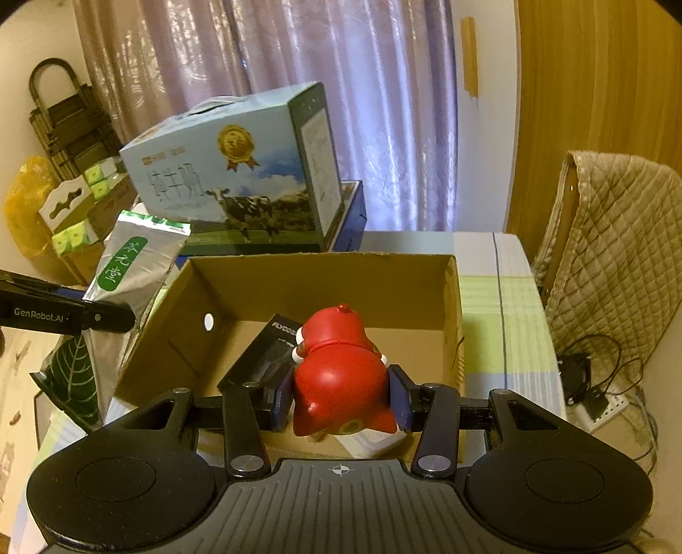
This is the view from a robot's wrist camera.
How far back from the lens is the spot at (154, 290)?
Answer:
0.222m
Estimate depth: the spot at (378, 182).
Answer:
1.359m
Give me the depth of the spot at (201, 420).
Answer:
0.083m
